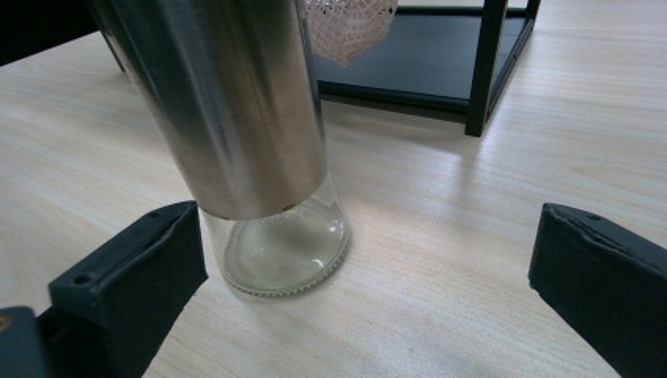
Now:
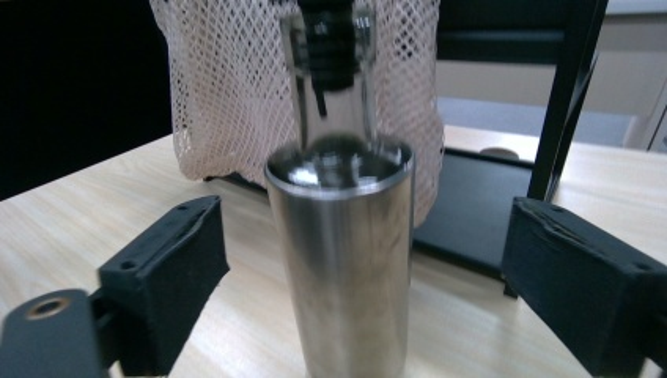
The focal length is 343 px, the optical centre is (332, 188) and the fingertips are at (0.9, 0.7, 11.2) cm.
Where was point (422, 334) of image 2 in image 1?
[366, 181]
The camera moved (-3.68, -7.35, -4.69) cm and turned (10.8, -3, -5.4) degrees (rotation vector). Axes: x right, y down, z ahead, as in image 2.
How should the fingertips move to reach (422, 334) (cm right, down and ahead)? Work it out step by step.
In image 1: (366, 181)
Lens distortion: small
Without the rotation = (366, 181) rotated by (-10.8, 3, 5.4) degrees = (382, 250)
Shift in y = 250 - 334 = -84 px
Pixels from centre = 250 - 188 = 62 px
Depth = (focal length · move down - pixels from centre · move ahead) / shift = (343 · (-7.35) - 62 · (-4.69)) / (-84) = (-2521.05 - (-290.78)) / (-84) = -2230.27 / (-84) = 26.6 cm
Right of the camera = (x - centre x) · depth / focal length = (422 - 332) · 26.6 / 343 = 7.0 cm
Down from the camera = (y - centre y) · depth / focal length = (334 - 188) · 26.6 / 343 = 11.3 cm
From the fingertips = (right, down, depth) - fingertips = (7.0, 11.3, 26.6) - (0.9, 0.7, 11.2) = (6.1, 10.6, 15.4) cm
Between the fingers? no
